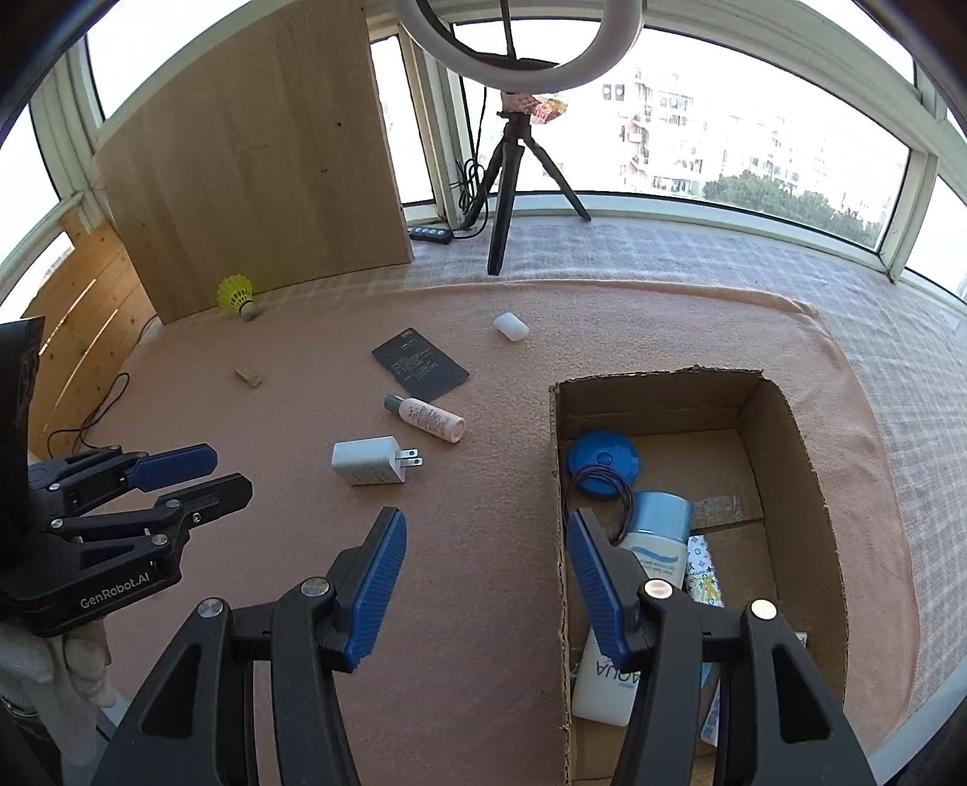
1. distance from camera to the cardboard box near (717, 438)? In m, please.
Around 0.252 meters.
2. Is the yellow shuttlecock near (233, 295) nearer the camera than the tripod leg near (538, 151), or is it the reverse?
The tripod leg is closest.
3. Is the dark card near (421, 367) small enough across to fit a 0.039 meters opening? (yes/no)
No
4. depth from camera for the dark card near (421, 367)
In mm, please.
I'd say 337 millimeters.
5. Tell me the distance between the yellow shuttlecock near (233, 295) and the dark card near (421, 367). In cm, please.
Straight line: 34.4 centimeters.
